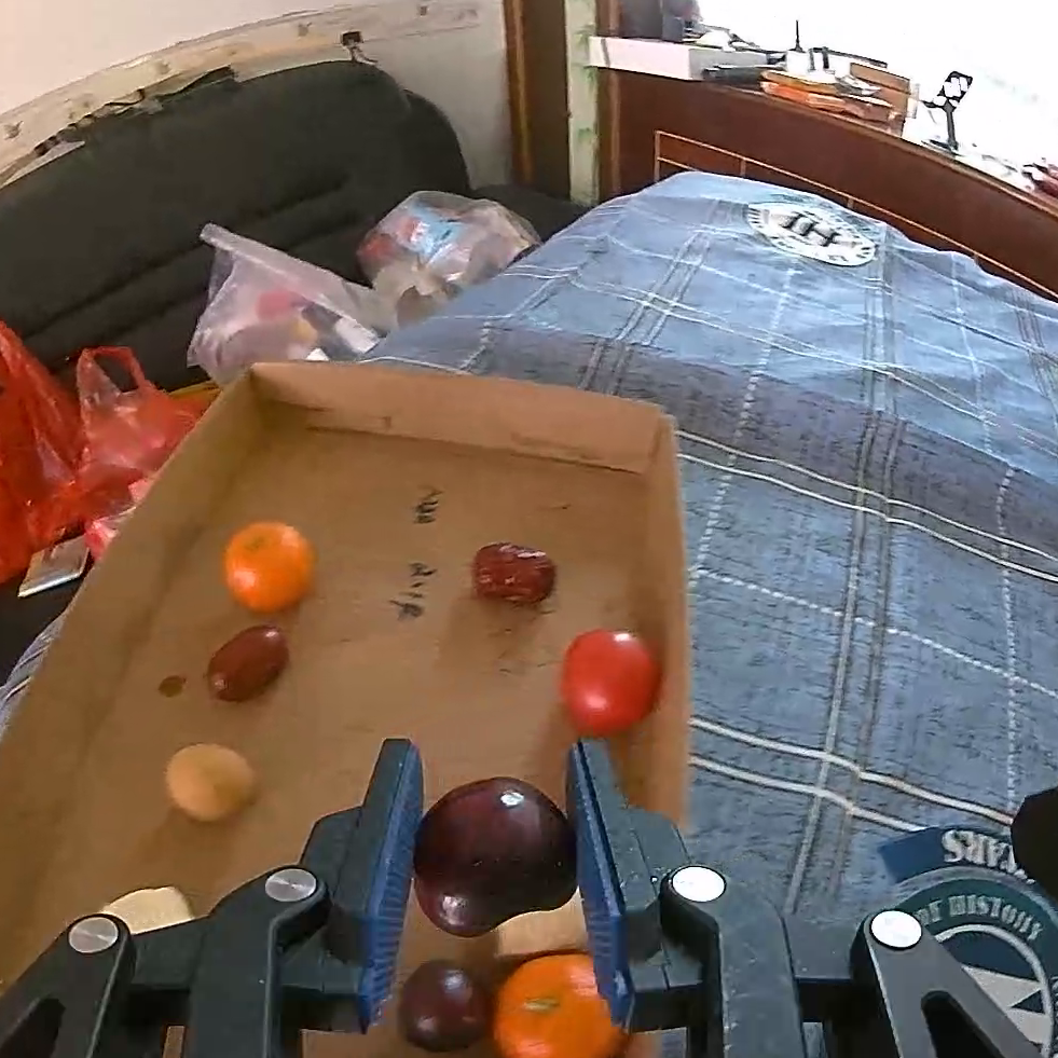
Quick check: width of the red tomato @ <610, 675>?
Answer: 1.2 inches
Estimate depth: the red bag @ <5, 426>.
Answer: 27.4 inches
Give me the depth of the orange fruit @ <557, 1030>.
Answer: 5.3 inches
